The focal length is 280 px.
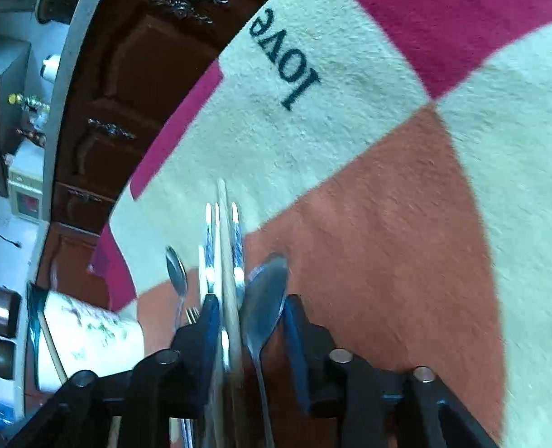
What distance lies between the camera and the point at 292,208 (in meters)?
0.138

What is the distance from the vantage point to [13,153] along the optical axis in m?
1.051

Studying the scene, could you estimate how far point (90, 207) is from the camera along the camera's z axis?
961mm

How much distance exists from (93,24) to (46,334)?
1.849 ft

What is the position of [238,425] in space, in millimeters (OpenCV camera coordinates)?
(-15, 93, 104)

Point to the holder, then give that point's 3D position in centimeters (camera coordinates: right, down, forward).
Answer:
(84, 333), at (-18.1, 10.5, 20.7)

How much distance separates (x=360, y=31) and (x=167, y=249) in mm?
213

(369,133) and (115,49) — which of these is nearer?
(369,133)

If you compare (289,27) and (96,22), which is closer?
(289,27)

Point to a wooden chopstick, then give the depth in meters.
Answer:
(227,256), 0.150 meters

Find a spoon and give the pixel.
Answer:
(265, 297)

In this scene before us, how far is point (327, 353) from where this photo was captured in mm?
81

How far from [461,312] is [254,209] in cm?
11.7

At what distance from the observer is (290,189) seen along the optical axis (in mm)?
139

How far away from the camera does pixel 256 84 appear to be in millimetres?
134

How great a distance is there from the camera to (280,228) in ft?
0.467

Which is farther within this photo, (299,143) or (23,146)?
(23,146)

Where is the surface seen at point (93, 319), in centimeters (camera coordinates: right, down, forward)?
(-18.4, 9.7, 22.7)

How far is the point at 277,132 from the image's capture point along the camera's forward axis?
136 millimetres

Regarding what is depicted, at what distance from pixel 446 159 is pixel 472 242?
0.098ft
